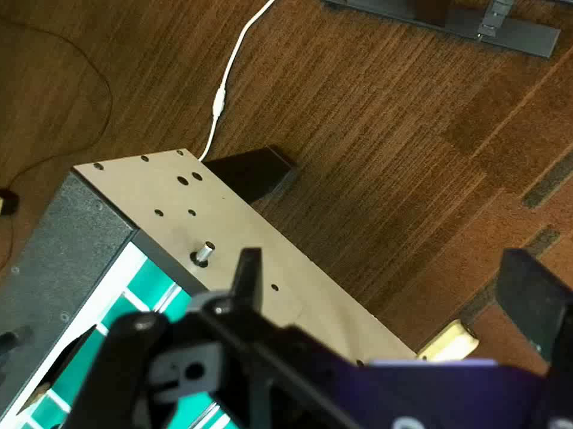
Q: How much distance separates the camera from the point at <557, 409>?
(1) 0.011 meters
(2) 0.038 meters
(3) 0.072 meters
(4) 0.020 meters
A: 3
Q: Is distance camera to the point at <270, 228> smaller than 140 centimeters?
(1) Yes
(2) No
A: 1
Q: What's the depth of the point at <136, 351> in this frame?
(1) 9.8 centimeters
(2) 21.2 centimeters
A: 1
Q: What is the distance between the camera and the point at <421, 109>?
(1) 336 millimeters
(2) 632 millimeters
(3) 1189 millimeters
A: 3
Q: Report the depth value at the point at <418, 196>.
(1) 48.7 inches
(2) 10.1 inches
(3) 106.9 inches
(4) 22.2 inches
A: 1
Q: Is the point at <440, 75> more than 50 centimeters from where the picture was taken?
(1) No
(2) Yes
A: 2
